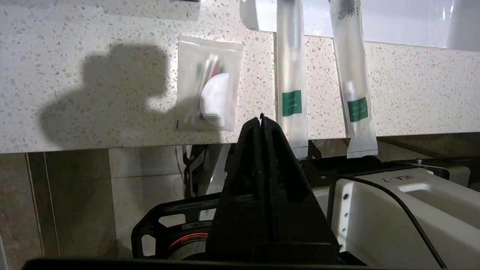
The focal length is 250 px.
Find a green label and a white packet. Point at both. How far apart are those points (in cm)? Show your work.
Green label: at (290, 98), depth ~ 28.7 cm
White packet: at (345, 14), depth ~ 28.3 cm
Gap across the image ~ 11.6 cm
Depth gap = 28.7 - 28.3 = 0.4 cm
Total distance = sqrt(gap across the image**2 + depth gap**2) = sqrt(11.6**2 + 0.4**2) = 11.6 cm
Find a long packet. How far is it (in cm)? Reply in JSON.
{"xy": [290, 38], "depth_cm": 27.0}
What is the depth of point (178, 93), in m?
0.26
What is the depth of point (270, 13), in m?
0.27
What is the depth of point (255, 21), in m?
0.27
